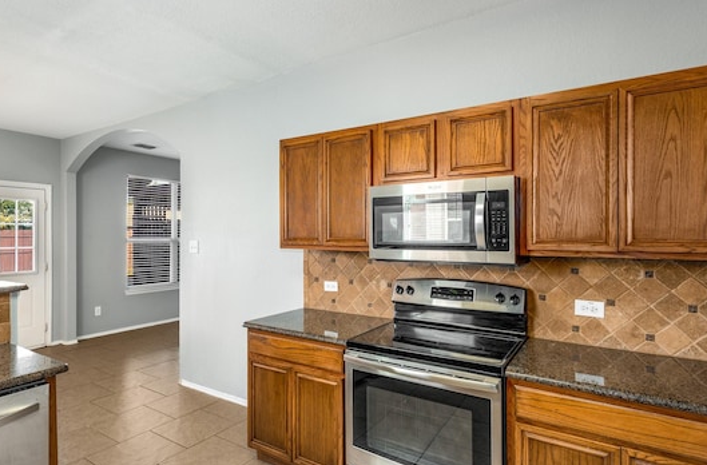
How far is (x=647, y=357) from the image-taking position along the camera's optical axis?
214 cm

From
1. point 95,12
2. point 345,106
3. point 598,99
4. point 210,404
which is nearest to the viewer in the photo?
point 598,99

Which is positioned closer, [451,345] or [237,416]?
[451,345]

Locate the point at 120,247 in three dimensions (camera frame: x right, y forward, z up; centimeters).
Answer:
(-349, 625, -23)

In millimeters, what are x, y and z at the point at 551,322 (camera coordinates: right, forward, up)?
(1055, 2410, -485)

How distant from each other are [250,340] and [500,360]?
60.3 inches

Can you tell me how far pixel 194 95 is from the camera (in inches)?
154

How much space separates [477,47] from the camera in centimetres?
264

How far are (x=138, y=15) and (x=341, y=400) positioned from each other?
2.52 meters

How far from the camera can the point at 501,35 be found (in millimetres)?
2568

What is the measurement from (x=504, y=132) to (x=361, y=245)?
1018 mm

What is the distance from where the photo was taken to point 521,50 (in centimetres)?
251

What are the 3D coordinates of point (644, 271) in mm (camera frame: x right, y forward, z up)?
(1406, 2204, -191)

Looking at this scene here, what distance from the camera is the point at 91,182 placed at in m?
5.89

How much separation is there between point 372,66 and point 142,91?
2.18 m

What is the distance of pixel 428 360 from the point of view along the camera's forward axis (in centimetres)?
208

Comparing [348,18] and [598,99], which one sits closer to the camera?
[598,99]

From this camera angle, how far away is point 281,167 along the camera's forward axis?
3.00 metres

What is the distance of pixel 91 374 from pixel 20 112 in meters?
2.88

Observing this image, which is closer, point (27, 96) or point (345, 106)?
point (345, 106)

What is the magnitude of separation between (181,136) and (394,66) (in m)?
2.37

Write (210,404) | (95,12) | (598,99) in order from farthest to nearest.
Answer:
(210,404) > (95,12) > (598,99)

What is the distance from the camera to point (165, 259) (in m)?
6.87
